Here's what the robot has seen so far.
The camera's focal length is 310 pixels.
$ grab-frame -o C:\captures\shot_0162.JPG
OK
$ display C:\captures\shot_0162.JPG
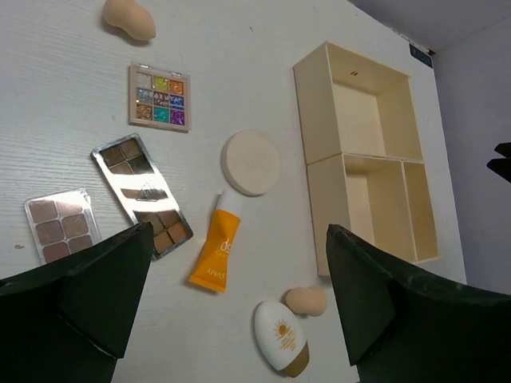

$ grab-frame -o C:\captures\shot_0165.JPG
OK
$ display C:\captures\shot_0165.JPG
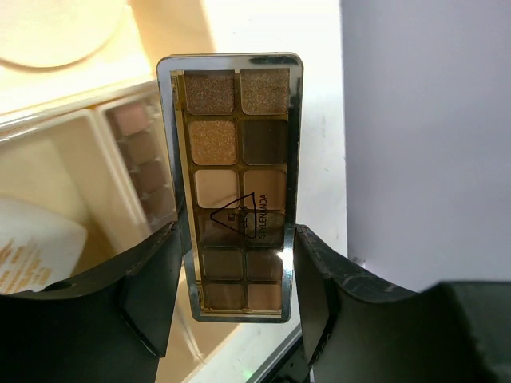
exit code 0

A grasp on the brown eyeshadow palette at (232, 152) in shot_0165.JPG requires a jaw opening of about 51 mm.
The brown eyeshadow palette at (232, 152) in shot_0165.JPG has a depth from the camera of 126 mm.
